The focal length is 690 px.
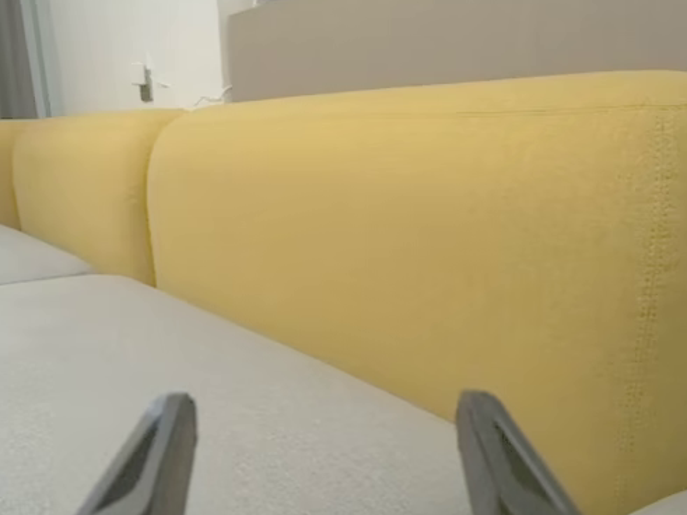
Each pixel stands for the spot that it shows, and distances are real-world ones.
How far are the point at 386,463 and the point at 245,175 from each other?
2.079 ft

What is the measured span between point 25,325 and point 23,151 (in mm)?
1438

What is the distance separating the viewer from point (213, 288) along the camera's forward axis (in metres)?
1.220

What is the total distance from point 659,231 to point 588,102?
144 mm

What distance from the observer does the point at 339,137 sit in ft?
3.015

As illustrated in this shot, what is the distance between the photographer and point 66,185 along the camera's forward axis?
1.796m

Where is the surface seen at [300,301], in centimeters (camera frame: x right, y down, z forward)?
(-6.2, 6.4, 97.9)

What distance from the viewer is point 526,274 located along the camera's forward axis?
65.8 cm

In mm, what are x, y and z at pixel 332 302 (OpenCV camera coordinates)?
(-15, 62, 914)

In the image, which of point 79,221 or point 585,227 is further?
point 79,221

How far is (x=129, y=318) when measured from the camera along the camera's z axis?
1.007 meters

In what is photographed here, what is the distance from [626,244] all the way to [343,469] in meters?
0.305

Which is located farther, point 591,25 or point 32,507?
point 591,25

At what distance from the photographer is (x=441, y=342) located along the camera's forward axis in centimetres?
75.2

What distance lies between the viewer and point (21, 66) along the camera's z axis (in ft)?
10.391

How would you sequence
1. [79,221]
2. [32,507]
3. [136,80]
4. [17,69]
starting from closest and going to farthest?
1. [32,507]
2. [79,221]
3. [136,80]
4. [17,69]

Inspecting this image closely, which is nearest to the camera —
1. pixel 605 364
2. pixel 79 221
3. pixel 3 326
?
pixel 605 364

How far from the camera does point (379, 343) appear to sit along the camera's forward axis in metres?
0.837

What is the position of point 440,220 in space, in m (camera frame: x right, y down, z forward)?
(0.102, -0.037, 0.745)

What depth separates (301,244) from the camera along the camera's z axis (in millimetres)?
972

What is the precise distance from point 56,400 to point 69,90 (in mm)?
2364

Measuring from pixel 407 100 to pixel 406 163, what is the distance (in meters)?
0.110

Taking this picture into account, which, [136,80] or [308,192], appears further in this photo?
[136,80]
